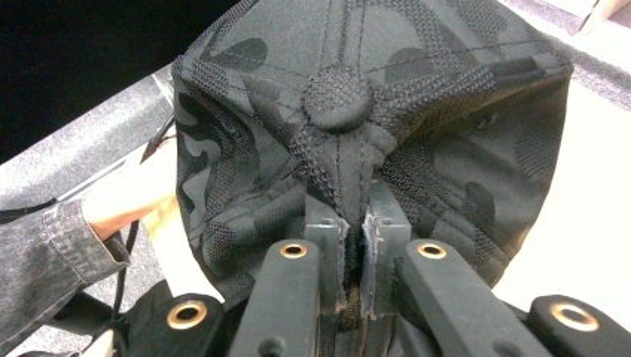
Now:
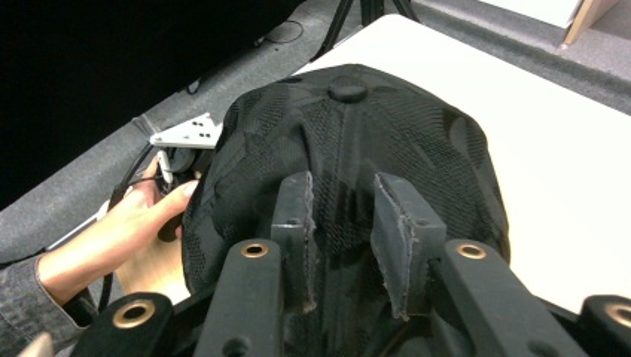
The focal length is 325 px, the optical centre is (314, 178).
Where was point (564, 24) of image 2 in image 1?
[583, 14]
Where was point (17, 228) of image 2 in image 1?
[27, 177]
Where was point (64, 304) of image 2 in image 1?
[104, 240]
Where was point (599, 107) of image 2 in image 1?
[598, 101]
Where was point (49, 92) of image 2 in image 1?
[62, 45]
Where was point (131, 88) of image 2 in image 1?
[143, 46]
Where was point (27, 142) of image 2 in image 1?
[38, 93]
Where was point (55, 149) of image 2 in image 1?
[66, 102]
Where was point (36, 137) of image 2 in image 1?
[47, 89]
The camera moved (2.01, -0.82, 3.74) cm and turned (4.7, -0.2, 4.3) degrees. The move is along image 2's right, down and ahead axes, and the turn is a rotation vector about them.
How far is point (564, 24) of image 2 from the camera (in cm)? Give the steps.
Same point in image 1: (583, 14)
Lens distortion: small
Corrected for the turn = (583, 14) rotated by (-4.7, 0.2, -4.3) degrees = (563, 27)
Disparity in y = 27 - 24 = 3 px, too small to triangulate
Estimated depth ≈ 119.3 cm
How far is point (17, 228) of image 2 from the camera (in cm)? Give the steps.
Same point in image 1: (27, 177)
Lens distortion: small
Corrected for the turn = (27, 177) rotated by (-4.7, 0.2, -4.3) degrees = (29, 225)
Disparity in x = 29 - 17 = 12 px
Pixels from centre = 29 - 314 = -285 px
Depth = (focal length · move right - pixels from centre · move ahead) / disparity = (325 · 2.01 - (-285) · 3.74) / 12 = (653.25 - (-1065.9)) / 12 = 1719.15 / 12 = 143.3 cm
